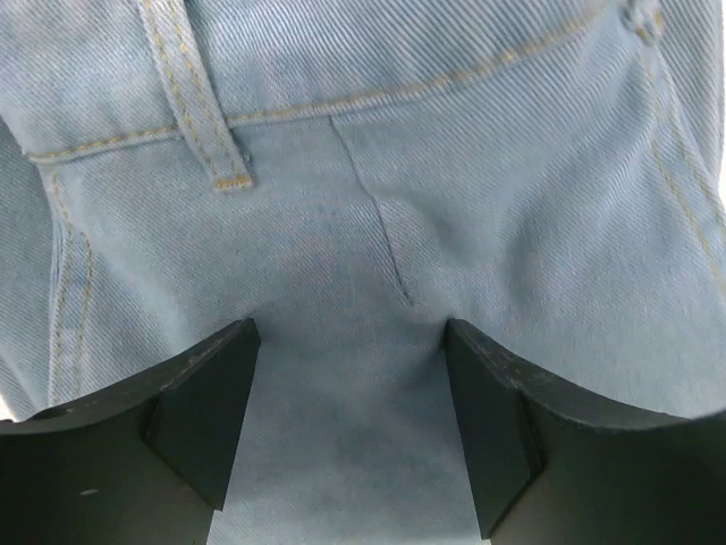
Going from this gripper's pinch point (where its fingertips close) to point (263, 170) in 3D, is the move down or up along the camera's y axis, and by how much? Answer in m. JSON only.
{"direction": "up", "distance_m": 0.048}

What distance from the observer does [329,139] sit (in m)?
0.125

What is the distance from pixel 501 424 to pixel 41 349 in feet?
0.479

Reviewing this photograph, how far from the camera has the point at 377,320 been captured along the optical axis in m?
0.143

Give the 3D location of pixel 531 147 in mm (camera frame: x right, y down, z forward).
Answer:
(48, -38, 127)

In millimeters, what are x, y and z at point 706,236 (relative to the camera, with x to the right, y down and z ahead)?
(111, -14, 143)

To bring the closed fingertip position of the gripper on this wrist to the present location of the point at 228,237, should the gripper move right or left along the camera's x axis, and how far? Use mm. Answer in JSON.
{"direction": "left", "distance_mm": 36}

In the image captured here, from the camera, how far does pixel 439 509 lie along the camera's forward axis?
16.6cm

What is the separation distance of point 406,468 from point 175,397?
10.2cm

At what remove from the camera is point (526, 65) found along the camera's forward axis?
11.8 centimetres

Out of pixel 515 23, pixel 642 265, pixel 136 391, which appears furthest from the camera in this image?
pixel 642 265

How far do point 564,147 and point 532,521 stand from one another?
4.00 inches

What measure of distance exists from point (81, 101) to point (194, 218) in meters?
0.042

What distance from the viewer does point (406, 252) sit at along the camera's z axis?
137 mm

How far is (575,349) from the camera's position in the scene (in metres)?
0.151

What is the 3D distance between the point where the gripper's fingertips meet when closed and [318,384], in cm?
2.2

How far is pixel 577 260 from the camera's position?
0.141 metres

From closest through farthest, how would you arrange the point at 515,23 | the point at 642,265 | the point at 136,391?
the point at 136,391, the point at 515,23, the point at 642,265

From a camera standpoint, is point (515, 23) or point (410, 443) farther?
point (410, 443)

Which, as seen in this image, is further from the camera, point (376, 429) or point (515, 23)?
point (376, 429)

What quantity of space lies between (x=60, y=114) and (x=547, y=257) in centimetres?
14.8

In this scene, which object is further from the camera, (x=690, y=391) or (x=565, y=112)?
(x=690, y=391)

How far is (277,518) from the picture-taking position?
6.50 inches

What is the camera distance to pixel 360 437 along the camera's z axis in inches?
6.21

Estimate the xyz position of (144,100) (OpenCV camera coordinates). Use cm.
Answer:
(-6.0, -4.9, 12.0)

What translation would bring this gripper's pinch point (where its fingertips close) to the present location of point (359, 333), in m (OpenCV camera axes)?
(0.004, 0.001, -0.005)

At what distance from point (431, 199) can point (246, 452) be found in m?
0.108
